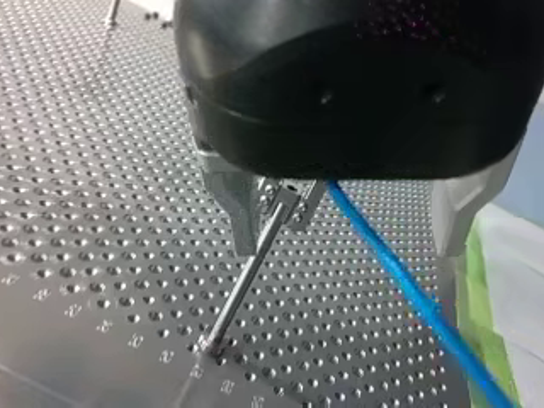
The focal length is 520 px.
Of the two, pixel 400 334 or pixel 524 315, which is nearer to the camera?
pixel 400 334

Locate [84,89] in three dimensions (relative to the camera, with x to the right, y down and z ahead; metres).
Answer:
(-0.192, -0.117, 0.551)

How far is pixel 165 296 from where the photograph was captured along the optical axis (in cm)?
34.9

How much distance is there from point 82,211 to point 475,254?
45.9 cm

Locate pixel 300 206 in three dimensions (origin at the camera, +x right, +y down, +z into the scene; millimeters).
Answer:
(15, 1, 273)

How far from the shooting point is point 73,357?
0.281 meters

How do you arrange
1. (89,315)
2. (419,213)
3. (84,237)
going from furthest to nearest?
(419,213) > (84,237) > (89,315)

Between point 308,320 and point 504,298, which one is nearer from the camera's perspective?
point 308,320

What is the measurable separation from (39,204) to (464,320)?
37.9 cm

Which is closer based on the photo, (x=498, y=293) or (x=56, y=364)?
(x=56, y=364)

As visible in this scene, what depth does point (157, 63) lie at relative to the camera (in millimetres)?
708

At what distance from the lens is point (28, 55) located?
56.5 cm

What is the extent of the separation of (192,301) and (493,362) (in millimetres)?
272

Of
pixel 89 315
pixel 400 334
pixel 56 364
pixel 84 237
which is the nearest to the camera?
pixel 56 364

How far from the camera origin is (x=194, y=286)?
367 mm

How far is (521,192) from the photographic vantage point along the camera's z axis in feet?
3.344

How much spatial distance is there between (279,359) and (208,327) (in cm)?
5.2

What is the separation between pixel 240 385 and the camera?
310 millimetres

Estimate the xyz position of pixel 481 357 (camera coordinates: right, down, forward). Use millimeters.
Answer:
(183, 134, 437)

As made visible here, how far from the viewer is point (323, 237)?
50.0cm

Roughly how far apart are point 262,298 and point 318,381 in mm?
77

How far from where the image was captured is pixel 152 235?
0.395 meters

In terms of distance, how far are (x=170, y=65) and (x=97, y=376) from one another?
20.86 inches
